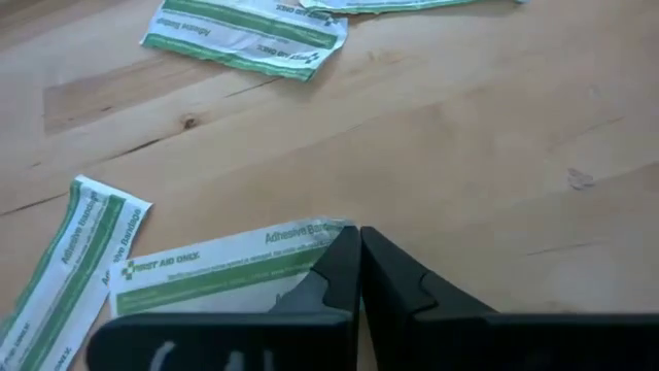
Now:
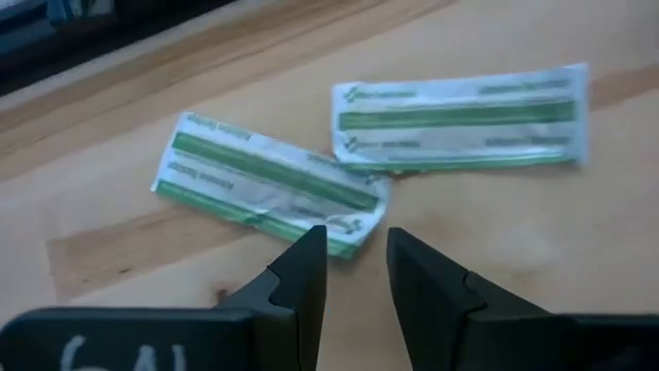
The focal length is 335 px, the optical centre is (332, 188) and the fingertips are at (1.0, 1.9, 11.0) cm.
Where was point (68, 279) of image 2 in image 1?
[56, 118]
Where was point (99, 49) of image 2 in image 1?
out of view
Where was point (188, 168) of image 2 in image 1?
[173, 21]
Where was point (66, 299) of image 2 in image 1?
[52, 135]
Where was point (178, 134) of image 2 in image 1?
out of view
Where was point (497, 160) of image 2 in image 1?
[442, 2]
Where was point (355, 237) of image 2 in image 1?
[312, 63]
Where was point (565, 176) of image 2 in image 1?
[506, 15]
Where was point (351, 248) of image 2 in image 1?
[308, 71]
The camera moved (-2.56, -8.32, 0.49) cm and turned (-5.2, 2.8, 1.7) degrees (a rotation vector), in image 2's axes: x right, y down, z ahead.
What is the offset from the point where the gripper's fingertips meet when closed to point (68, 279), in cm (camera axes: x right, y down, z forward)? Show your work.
In image 1: (56, 118)
Lens distortion: small
With the camera's turn undone = (56, 118) rotated by (5.2, -2.8, -1.7) degrees = (18, 91)
Disparity in y = 91 - 279 = -188 px
Pixels from centre = 91 - 188 = -97 px
Depth = (focal length · move down - pixels from centre · move ahead) / disparity = (335 · (-8.32) - (-97) · 0.49) / (-188) = (-2787.2 - (-47.53)) / (-188) = -2739.67 / (-188) = 14.6 cm
Right of the camera ≈ -11.7 cm
Down from the camera ≈ 4.0 cm
Offset = (right, down, depth) - fingertips = (-11.7, 4.0, 14.6) - (1.0, 1.9, 11.0) = (-12.7, 2.1, 3.6) cm
Between the fingers? no
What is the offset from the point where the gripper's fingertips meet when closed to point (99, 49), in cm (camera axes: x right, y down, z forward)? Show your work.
In image 1: out of view, so can't triangulate
Depth ≈ 15.8 cm
Right of the camera = (x - centre x) · depth / focal length = (99 - 332) · 15.8 / 335 = -11.0 cm
Down from the camera = (y - centre y) · depth / focal length = (49 - 188) · 15.8 / 335 = -6.6 cm
Offset = (right, down, depth) - fingertips = (-11.0, -6.6, 15.8) - (1.0, 1.9, 11.0) = (-12.0, -8.5, 4.8) cm
Between the fingers? no
